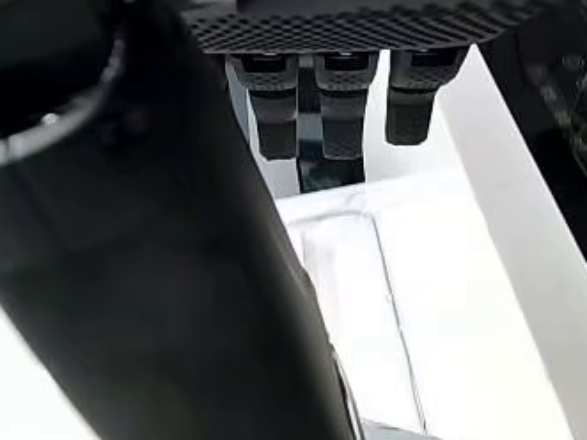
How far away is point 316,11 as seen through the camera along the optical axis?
6.4 centimetres

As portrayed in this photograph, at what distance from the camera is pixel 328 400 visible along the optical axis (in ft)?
0.253

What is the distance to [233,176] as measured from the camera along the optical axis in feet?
0.200

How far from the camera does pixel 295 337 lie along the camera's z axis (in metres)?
0.070

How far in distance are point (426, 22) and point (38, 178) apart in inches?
2.17

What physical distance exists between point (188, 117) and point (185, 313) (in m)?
0.022

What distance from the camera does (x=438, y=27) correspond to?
7.7cm

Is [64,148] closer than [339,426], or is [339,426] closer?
[64,148]

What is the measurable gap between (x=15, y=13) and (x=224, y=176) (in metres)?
0.025

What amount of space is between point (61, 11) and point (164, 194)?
0.065 feet

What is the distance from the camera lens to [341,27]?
7.8 cm

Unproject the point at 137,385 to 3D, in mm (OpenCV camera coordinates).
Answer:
(-18, 20, 65)

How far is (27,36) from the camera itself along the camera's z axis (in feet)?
0.169

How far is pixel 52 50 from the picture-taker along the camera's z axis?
0.052 meters

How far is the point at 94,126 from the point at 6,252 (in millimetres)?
16

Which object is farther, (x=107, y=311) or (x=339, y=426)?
(x=339, y=426)

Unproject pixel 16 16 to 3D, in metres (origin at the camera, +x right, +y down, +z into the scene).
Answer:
(-0.026, -0.019, 0.051)

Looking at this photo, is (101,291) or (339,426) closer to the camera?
(101,291)

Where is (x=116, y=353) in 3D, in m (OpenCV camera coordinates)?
(-0.020, 0.015, 0.062)

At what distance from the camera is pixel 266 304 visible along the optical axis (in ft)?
0.216
